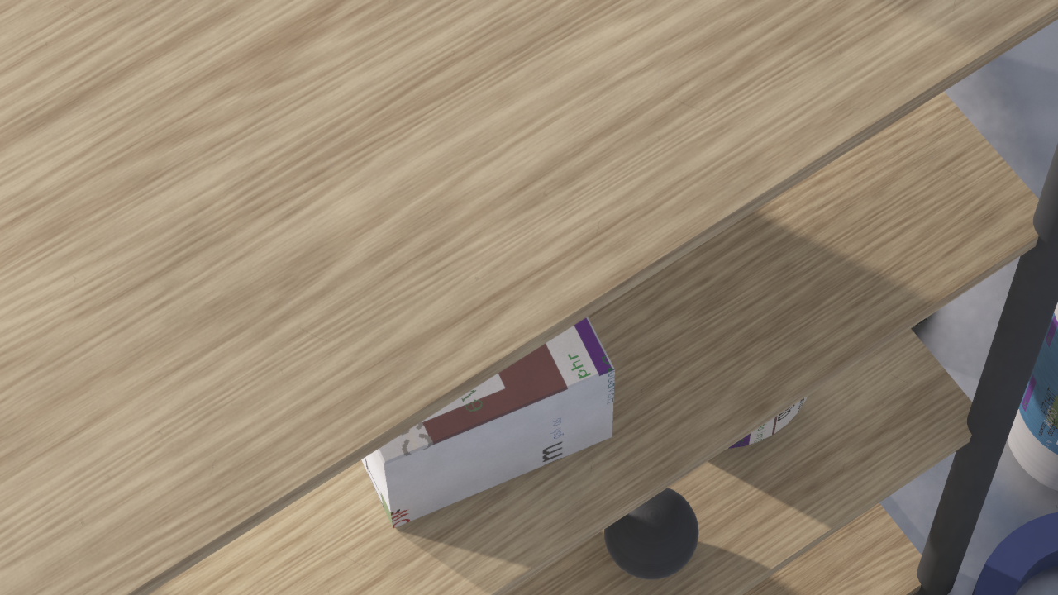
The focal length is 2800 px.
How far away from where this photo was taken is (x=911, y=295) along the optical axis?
3.405 feet

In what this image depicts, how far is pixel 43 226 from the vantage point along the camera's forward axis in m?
0.841

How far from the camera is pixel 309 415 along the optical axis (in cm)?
81.3

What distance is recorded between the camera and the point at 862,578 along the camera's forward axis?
1.389 m

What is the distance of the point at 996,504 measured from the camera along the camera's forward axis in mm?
1414

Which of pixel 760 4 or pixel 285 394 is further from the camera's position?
pixel 760 4

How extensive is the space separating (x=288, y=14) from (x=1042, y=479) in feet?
2.171

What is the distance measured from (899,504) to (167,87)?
650 millimetres

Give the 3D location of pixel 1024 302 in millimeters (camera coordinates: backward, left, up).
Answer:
(-1095, -193, -2)

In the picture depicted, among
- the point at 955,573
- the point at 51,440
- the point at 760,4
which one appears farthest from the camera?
the point at 955,573

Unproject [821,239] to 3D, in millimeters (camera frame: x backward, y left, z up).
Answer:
(-1049, -109, 22)

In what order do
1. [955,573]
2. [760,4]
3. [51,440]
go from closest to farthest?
[51,440], [760,4], [955,573]

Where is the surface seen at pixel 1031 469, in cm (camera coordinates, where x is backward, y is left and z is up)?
(-141.6, -25.4, -8.7)

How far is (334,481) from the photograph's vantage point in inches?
39.66

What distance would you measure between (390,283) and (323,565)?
0.192 meters

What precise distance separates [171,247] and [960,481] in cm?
52.9

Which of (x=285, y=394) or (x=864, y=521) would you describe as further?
(x=864, y=521)

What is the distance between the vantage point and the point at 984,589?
4.492 feet

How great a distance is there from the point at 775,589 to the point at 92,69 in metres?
0.619

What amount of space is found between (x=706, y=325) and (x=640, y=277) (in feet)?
0.655

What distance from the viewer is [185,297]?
831mm

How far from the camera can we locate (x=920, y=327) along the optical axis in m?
1.458

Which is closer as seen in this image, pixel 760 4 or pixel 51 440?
pixel 51 440
